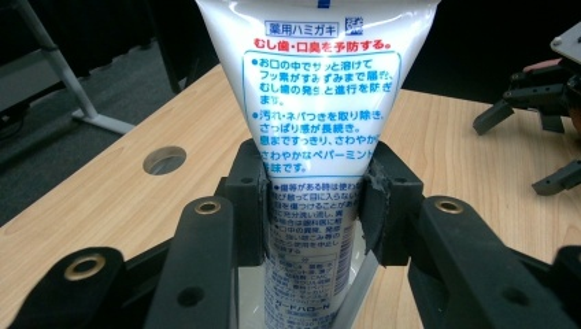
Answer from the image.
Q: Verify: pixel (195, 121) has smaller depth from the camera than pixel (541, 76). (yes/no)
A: no
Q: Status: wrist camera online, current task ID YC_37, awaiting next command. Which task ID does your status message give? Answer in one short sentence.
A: The current task ID is YC_37.
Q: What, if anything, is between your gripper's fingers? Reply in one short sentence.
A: My gripper is holding a white tube with Japanese text on it.
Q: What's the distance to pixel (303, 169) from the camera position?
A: Around 88 millimeters.
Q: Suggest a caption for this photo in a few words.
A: Robot gripper grasping a toothpaste tube
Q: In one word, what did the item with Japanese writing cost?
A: Unknown
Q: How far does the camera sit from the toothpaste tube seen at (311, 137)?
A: Estimated at 86 millimeters.
